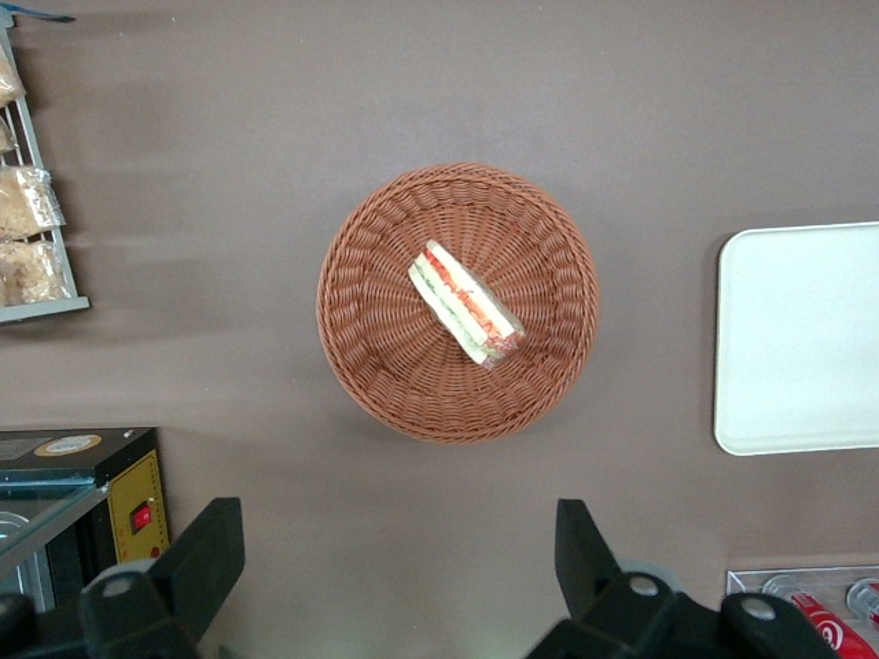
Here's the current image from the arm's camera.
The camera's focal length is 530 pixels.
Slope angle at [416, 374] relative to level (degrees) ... 4
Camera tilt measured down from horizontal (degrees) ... 81
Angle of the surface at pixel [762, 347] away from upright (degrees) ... 90
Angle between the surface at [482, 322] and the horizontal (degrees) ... 38
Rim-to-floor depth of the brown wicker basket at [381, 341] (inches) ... 1.8
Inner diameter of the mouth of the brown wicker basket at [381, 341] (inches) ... 10.8
